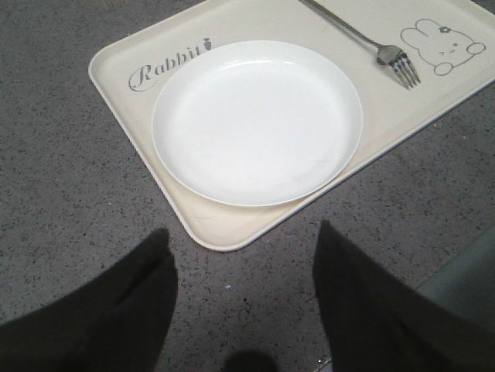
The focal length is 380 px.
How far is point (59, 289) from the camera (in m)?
0.284
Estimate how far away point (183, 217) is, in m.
0.297
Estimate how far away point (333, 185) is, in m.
0.311
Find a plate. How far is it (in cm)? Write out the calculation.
Pixel: (258, 119)
Opposite edges: (152, 123), (361, 123)
Apparent span = 361 - 152 = 209 px
True span: about 18.3 cm
Depth = focal length * true span / apparent span = 380 * 18.3 / 209 = 33.3 cm
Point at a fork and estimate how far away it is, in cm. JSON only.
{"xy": [390, 56], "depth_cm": 36.7}
